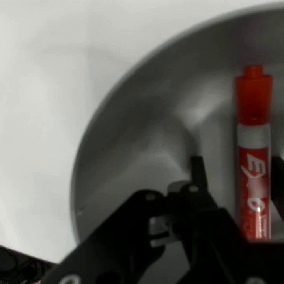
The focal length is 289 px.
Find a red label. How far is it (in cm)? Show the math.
Location: (248, 189)
Endpoints: (238, 193), (270, 193)
Size in pixels = 270 - 238 = 32 px
True size ≈ 1.6 cm
Distance from the camera = focal length · true size / size in pixels = 289 · 1.6 / 32 = 14.5 cm
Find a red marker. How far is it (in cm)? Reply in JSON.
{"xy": [254, 136], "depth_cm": 14.8}
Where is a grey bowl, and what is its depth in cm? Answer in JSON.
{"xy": [124, 165], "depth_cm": 14.0}
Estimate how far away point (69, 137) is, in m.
0.183
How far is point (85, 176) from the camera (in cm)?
11.8
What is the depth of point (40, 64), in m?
0.168
